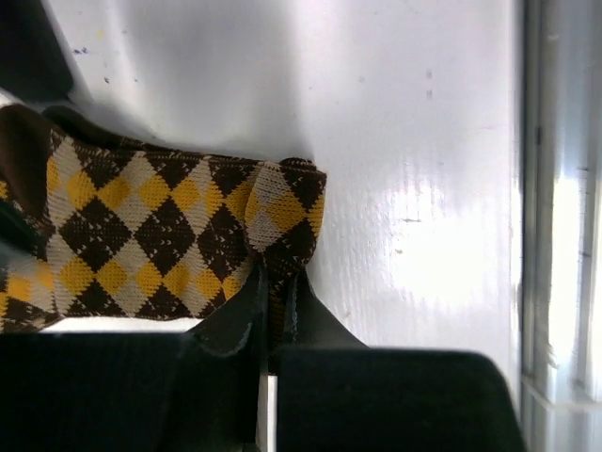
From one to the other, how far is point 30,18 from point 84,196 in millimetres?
78

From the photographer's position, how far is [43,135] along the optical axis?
0.513ft

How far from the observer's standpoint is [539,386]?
0.175 meters

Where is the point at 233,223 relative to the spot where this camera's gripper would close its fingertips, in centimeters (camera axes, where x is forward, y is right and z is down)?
(0.3, -2.1, -2.0)

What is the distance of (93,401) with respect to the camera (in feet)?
0.099

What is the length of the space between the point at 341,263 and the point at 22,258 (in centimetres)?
14.7

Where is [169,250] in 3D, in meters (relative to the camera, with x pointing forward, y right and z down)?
(0.160, -0.057, 0.009)

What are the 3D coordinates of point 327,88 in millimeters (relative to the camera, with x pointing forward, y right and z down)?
(153, 12, -59)

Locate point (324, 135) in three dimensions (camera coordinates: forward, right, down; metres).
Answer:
(0.158, 0.010, -0.040)

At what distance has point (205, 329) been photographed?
8.1cm

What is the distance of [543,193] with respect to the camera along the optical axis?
156mm

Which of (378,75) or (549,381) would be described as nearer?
(378,75)

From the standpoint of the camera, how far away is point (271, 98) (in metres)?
0.156

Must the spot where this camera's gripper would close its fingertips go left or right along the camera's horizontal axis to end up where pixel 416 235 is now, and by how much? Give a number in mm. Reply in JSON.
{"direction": "right", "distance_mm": 58}

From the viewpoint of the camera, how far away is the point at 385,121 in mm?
155

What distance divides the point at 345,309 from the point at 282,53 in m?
0.116

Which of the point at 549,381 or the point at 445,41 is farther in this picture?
the point at 549,381

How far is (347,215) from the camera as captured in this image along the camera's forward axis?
16.4cm

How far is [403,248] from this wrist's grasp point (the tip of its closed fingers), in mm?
56

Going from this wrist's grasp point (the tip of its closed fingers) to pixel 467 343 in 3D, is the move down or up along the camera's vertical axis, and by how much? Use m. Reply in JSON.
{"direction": "down", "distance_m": 0.037}

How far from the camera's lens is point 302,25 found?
14.9 cm

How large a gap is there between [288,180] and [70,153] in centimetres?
9.7

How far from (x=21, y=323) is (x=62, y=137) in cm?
9.4

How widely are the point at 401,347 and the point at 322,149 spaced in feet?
0.340
